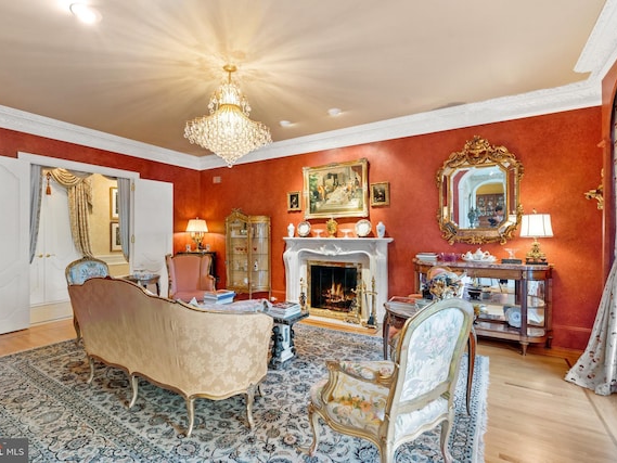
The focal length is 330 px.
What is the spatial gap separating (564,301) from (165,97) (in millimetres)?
5138

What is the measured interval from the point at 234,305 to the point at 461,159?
3337mm

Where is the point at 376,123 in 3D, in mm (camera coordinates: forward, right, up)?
(4858, 987, 1573)

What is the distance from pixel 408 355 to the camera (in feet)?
5.06

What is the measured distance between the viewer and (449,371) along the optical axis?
1872 mm

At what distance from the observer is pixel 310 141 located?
18.0ft

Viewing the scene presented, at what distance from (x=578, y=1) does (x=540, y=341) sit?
3141mm

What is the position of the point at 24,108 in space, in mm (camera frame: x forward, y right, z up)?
(4199, -3659, 1578)

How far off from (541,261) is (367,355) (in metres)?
2.18

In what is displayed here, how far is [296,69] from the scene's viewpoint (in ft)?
10.8

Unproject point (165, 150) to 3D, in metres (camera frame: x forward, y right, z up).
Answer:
(6.17, -2.68, 1.52)

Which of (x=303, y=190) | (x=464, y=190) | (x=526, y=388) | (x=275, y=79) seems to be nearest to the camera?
(x=526, y=388)

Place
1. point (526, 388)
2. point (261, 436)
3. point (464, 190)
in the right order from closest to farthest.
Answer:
point (261, 436) → point (526, 388) → point (464, 190)

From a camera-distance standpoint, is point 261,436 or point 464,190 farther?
point 464,190

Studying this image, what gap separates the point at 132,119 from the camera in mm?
4592

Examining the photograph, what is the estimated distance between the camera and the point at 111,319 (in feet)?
8.24

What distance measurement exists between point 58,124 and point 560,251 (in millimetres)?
6697

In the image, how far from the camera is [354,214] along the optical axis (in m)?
5.16

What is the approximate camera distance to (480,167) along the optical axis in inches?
167

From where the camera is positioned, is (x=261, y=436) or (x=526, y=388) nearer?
(x=261, y=436)

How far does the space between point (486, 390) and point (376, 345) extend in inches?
50.9

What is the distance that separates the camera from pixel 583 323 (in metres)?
3.74

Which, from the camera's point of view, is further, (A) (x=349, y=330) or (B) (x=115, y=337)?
(A) (x=349, y=330)
